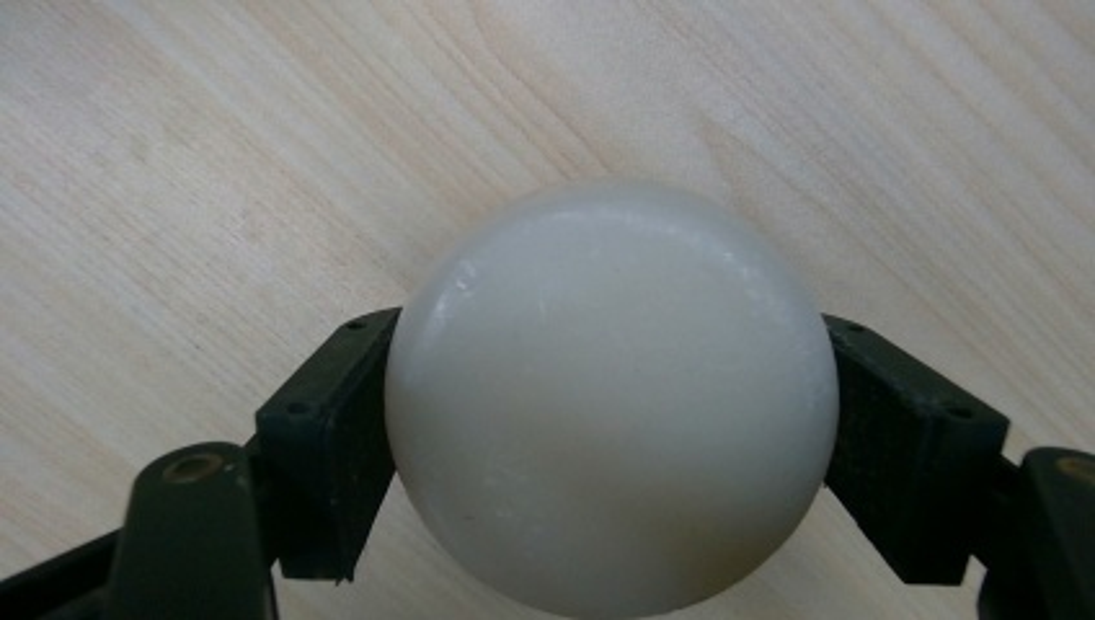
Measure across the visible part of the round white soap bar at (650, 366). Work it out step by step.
Real size ≈ 6.2 cm
Edges: (450, 552), (773, 254)
Apparent size = √((773 − 450)² + (552 − 254)²) = 439 px
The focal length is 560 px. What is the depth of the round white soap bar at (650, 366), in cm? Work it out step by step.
Distance = focal length × real size / apparent size = 560 × 6.2 / 439 = 7.9 cm
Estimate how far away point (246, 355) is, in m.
0.13
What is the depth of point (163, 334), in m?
0.13
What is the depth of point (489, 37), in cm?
12.1
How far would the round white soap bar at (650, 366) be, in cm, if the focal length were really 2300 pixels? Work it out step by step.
Distance = focal length × real size / apparent size = 2300 × 6.2 / 439 = 32.5 cm
